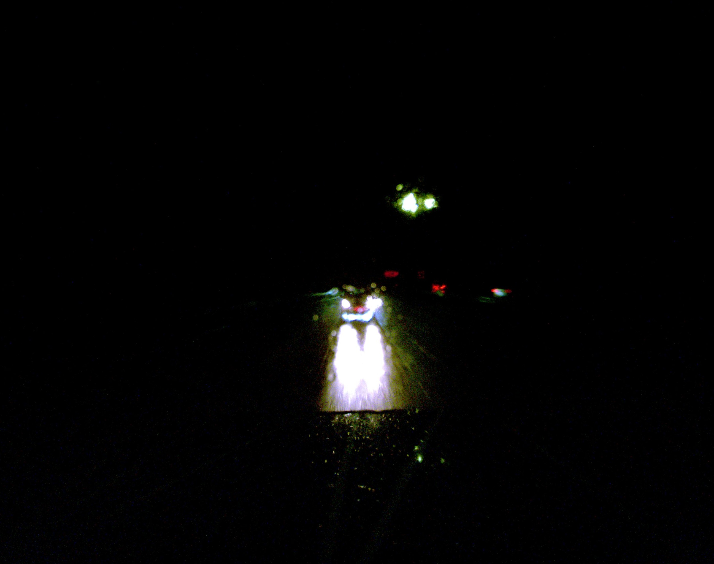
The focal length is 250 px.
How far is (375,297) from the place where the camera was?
484 inches

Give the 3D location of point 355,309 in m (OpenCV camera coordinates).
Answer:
(-0.12, 1.10, 11.07)

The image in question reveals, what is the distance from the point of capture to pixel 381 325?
10.1m

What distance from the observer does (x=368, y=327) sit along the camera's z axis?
31.8ft

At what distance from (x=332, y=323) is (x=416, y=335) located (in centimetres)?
412

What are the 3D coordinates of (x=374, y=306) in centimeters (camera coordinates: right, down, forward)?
(76, 103, 1183)

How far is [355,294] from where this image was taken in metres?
11.7

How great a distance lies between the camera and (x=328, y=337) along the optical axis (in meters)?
8.03

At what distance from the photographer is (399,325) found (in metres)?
9.86

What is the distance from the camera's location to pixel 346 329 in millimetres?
10925

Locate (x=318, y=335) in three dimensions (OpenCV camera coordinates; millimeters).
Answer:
(-1314, 1678, 8275)

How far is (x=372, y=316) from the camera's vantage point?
1186 centimetres

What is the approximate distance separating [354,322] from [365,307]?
1.03 m

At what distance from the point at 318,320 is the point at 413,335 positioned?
5178 mm

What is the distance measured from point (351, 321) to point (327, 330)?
1892mm

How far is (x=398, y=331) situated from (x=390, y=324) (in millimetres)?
1517

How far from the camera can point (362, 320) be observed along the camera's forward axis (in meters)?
11.0

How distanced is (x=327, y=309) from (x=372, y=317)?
18.0ft
